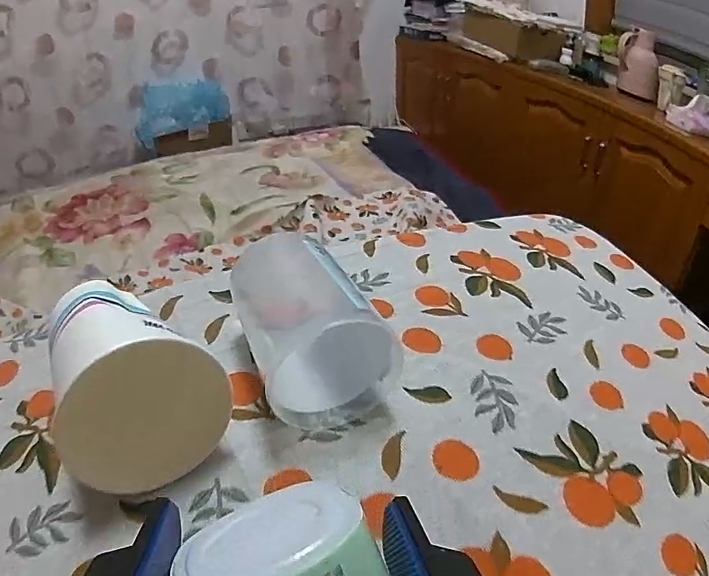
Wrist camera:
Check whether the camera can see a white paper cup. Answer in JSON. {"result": true}
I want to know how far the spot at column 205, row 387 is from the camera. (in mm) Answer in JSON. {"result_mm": 172}
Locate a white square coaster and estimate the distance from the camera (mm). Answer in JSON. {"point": null, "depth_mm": null}
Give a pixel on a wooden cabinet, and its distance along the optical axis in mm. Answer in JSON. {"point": [641, 166], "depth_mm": 1172}
